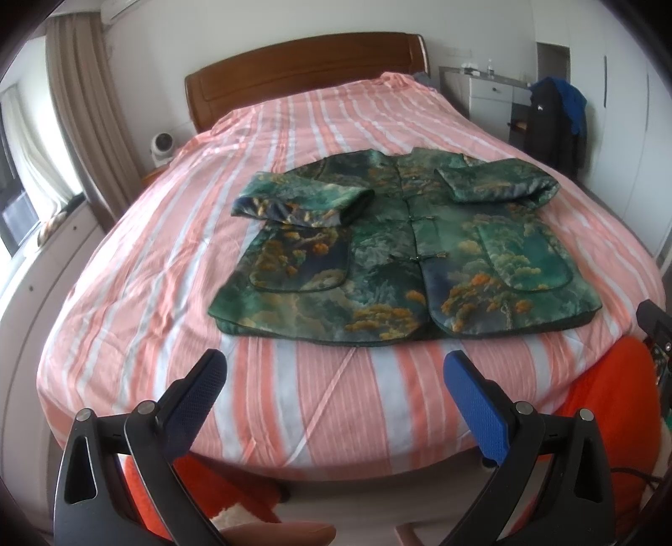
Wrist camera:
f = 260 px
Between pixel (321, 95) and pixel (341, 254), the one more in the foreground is pixel (341, 254).
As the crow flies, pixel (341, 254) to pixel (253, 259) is 14 centimeters.
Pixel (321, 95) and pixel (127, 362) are 174 centimeters apart.
